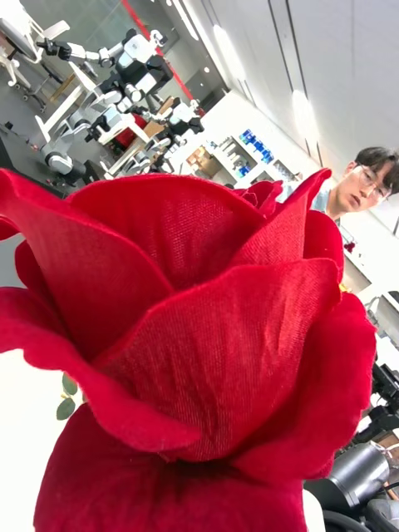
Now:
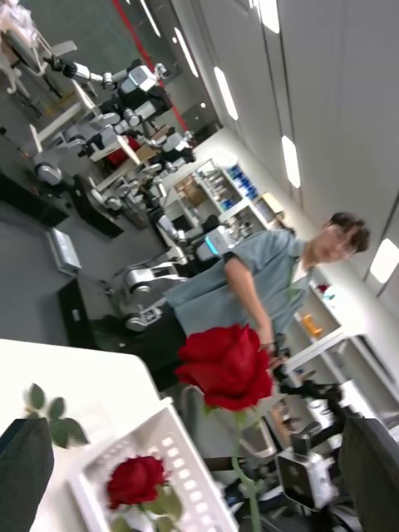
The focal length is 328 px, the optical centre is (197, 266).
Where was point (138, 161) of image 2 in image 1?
[147, 139]
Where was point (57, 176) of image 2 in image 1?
[68, 164]
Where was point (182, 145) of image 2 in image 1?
[189, 116]
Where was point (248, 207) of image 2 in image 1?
[264, 172]
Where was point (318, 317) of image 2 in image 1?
[347, 277]
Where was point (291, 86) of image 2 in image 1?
[298, 34]
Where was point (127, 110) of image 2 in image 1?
[128, 86]
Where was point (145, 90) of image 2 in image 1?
[144, 61]
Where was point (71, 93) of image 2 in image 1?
[71, 77]
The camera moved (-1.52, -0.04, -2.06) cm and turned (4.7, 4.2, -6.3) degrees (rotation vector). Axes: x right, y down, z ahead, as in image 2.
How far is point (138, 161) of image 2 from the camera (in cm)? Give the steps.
Match in image 1: (147, 139)
Lens distortion: small
Corrected for the turn = (147, 139) rotated by (-4.7, -4.2, 6.3) degrees = (137, 162)
Disparity in x = 137 - 138 = -1 px, too small to triangulate
Depth ≈ 428.8 cm
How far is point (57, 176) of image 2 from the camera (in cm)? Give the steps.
Match in image 1: (68, 164)
Lens distortion: small
Corrected for the turn = (68, 164) rotated by (-4.7, -4.2, 6.3) degrees = (54, 175)
Disparity in x = 54 - 57 = -3 px, too small to triangulate
Depth ≈ 269.4 cm
